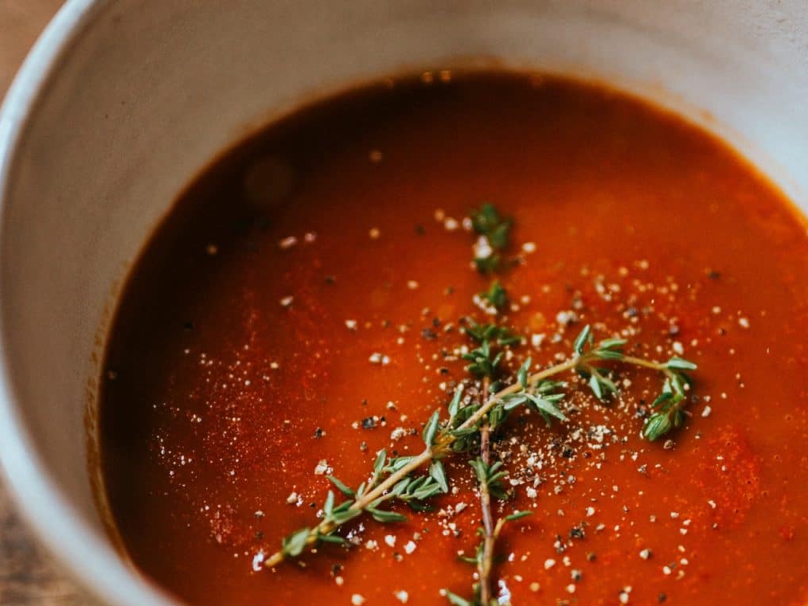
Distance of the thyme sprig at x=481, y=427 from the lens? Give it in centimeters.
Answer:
Roughly 22 cm
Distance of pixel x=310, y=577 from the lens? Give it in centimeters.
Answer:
Roughly 22 cm
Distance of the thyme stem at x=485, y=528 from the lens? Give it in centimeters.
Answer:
Roughly 22 cm
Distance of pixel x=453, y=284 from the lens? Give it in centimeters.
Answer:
Roughly 24 cm
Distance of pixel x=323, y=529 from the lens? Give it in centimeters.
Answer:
Roughly 22 cm
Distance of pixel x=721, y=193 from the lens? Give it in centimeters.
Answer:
Roughly 25 cm
